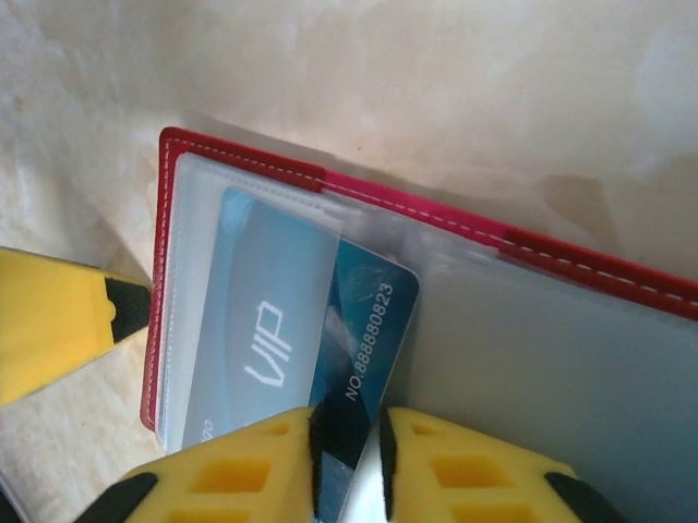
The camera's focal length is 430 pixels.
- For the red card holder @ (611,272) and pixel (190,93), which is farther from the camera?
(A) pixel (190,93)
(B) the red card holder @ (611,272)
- (A) pixel (190,93)
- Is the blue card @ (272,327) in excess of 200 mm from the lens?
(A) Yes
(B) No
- (B) No
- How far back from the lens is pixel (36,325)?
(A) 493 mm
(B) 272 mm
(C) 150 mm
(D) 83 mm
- (C) 150 mm
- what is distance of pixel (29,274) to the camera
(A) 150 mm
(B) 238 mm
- (A) 150 mm
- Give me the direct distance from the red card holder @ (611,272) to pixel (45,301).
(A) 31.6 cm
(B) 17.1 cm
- (B) 17.1 cm
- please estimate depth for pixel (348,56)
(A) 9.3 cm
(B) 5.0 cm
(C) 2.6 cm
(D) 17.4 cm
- (A) 9.3 cm
